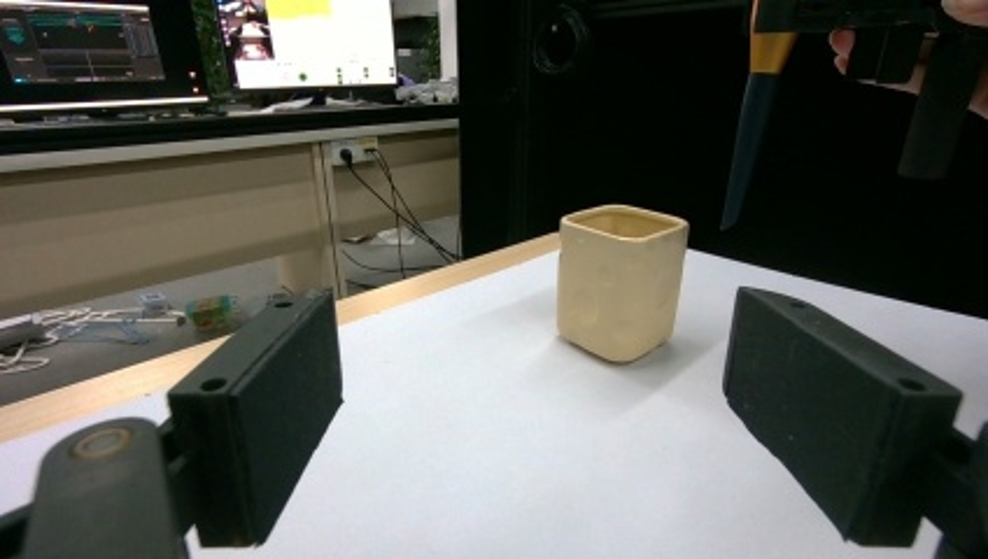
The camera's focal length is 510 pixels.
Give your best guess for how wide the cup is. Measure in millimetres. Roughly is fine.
around 100 mm
